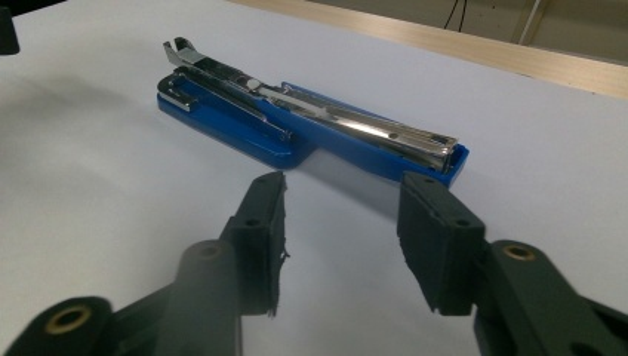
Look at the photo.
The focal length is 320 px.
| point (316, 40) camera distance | 30.4 centimeters. |
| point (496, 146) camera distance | 19.2 centimeters. |
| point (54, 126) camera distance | 23.2 centimeters. |
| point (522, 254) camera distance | 6.6 centimeters. |
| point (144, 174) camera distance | 19.2 centimeters. |
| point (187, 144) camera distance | 21.0 centimeters. |
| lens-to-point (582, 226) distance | 15.2 centimeters. |
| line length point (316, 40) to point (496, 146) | 19.1 centimeters. |
